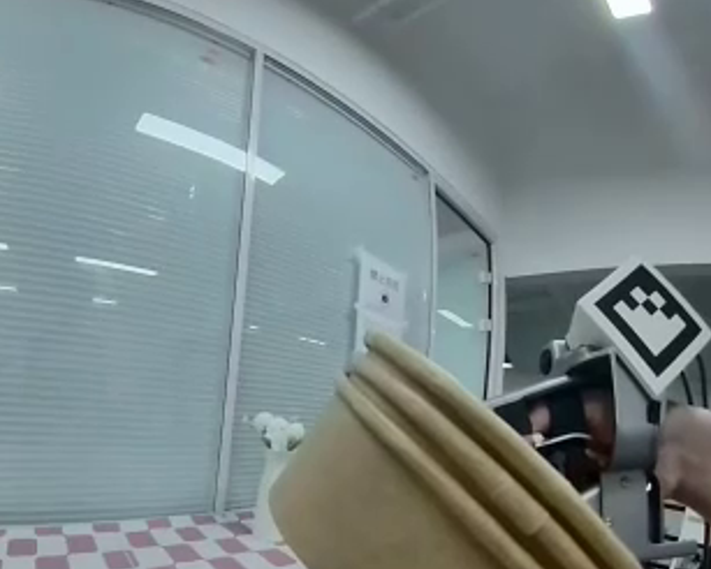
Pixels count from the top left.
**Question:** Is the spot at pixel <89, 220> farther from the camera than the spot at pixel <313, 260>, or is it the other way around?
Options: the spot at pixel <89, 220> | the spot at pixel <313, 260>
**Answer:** the spot at pixel <313, 260>

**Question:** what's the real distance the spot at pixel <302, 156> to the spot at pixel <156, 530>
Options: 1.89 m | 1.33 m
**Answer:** 1.33 m

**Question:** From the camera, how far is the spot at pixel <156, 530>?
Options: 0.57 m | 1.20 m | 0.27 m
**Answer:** 0.57 m

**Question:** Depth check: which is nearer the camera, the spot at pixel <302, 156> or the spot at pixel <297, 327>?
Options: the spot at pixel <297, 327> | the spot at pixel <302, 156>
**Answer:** the spot at pixel <297, 327>

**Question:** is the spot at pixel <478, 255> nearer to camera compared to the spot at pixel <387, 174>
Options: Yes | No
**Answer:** No

